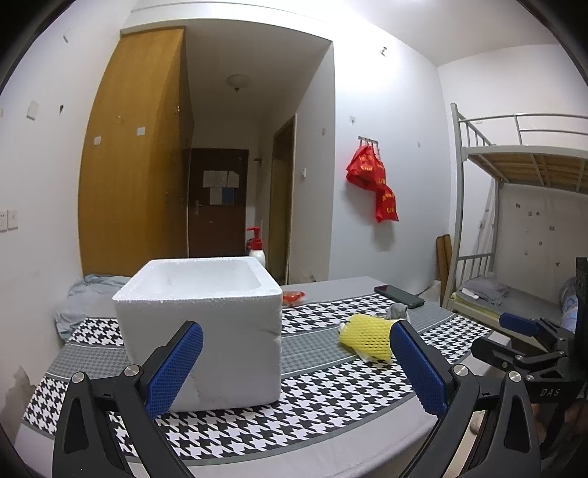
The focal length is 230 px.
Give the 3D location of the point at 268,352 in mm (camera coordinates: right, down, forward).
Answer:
(-30, 106, 231)

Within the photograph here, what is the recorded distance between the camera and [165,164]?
1.65 m

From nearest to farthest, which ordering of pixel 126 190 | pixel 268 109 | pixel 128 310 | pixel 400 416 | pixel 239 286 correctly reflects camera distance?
pixel 128 310 < pixel 400 416 < pixel 239 286 < pixel 126 190 < pixel 268 109

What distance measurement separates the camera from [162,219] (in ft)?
5.65

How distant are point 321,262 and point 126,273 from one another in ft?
4.77

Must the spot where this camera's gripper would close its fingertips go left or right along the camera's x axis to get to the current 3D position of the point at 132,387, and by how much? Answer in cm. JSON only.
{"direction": "left", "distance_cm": 5.7}

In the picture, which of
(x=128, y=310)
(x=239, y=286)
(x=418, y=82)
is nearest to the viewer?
(x=128, y=310)

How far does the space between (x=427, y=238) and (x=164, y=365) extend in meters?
2.41

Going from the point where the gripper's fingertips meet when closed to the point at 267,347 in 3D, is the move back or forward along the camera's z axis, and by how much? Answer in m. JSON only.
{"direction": "forward", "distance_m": 0.099}

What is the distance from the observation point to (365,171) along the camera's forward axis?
4.805 ft

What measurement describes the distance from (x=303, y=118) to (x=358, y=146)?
790mm

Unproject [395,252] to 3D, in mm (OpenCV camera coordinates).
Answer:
(883, -28, 1877)

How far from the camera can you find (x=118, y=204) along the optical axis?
1.12 metres

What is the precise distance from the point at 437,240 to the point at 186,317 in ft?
8.28

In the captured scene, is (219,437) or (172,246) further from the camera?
(172,246)

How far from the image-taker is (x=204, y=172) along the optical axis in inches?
138.38

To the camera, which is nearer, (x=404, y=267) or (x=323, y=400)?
(x=323, y=400)

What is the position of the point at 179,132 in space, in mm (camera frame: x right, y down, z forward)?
(-1316, -1393, 2042)

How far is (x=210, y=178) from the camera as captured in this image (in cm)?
357.3

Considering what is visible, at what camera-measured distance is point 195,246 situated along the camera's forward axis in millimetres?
3712

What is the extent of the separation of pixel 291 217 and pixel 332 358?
205.2 cm

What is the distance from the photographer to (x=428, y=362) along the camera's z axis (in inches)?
2.86

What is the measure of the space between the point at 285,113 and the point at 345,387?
9.534 ft

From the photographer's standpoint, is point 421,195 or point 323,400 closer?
point 323,400

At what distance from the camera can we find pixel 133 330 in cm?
17.1

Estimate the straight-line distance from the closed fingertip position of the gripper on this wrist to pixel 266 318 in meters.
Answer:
0.10

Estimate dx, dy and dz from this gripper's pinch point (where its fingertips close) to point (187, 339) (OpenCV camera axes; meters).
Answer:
(-0.051, 0.004, -0.038)
